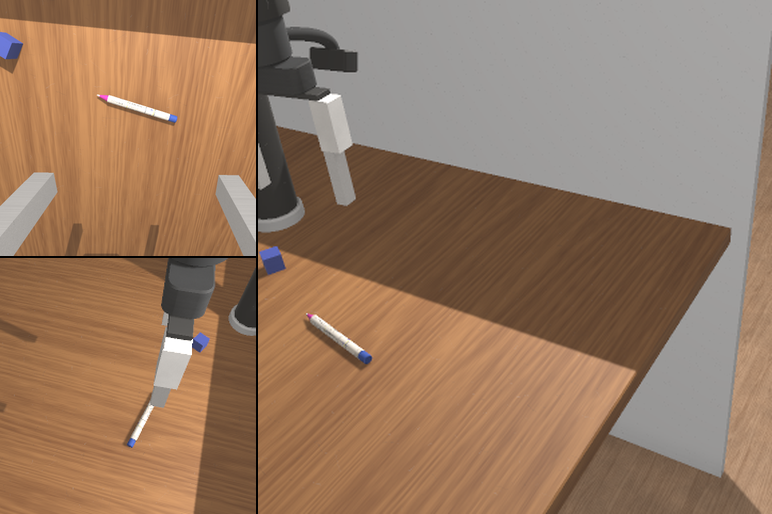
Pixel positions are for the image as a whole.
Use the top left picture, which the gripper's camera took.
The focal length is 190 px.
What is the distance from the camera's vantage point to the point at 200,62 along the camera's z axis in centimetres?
29.4

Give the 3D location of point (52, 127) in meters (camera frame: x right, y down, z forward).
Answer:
(-0.133, 0.000, 0.364)

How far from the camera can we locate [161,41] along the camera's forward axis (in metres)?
0.290

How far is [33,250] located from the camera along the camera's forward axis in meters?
0.492

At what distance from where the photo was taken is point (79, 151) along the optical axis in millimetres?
377

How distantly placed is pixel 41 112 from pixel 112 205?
23.6 centimetres

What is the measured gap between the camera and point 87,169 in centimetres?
39.0

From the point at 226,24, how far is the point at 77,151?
0.330 metres

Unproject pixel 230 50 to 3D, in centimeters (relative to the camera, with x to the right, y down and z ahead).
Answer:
(16.0, -12.1, 28.3)

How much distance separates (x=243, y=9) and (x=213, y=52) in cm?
6.9

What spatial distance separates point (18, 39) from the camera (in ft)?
1.029

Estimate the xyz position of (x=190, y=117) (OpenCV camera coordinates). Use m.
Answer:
(0.112, -0.019, 0.329)

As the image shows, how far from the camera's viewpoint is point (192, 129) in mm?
337

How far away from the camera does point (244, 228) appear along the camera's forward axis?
8.5cm

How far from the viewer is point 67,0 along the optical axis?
28.6 cm
